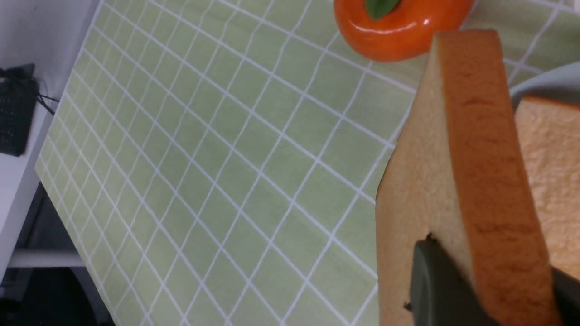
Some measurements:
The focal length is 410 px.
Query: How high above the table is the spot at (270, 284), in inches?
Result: 0.0
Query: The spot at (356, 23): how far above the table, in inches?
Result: 2.1
